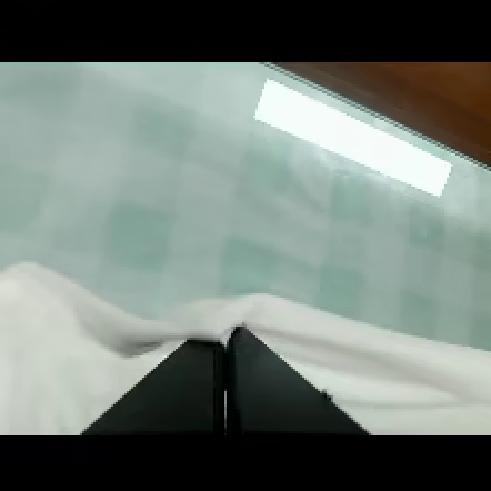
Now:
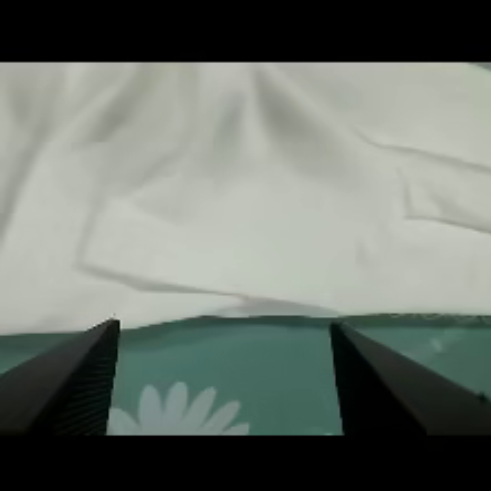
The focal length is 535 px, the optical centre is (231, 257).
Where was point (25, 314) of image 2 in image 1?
out of view
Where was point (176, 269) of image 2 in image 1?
out of view
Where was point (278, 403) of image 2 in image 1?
out of view
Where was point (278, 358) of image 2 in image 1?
out of view
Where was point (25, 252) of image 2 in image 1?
out of view
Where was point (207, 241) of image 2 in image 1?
out of view
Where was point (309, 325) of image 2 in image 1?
out of view
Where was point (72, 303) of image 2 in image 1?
out of view
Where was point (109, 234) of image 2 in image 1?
out of view
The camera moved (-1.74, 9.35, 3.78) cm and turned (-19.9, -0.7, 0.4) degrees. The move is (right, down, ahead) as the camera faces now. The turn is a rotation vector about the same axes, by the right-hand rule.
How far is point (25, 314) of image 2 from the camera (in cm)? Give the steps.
Match in image 1: out of view, so can't triangulate
Depth ~ 27.4 cm
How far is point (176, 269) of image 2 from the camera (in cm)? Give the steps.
Match in image 1: out of view, so can't triangulate
Depth ~ 30.9 cm
